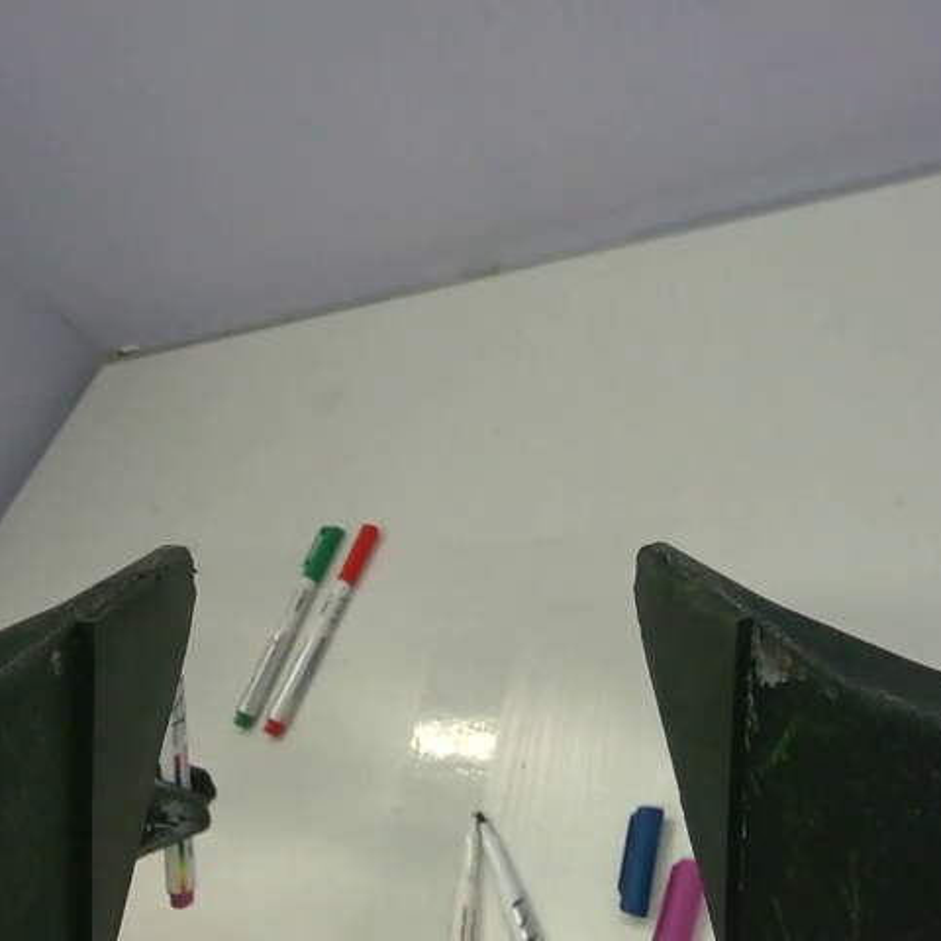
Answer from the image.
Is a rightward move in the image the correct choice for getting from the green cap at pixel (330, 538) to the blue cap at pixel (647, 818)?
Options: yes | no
yes
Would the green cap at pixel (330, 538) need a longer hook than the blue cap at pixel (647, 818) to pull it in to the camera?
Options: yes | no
yes
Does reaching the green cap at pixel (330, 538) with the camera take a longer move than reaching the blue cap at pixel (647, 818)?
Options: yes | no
yes
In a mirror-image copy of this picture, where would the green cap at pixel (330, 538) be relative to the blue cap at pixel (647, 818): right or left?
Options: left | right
right
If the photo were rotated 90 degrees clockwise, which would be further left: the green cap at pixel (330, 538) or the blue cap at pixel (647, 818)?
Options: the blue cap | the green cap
the blue cap
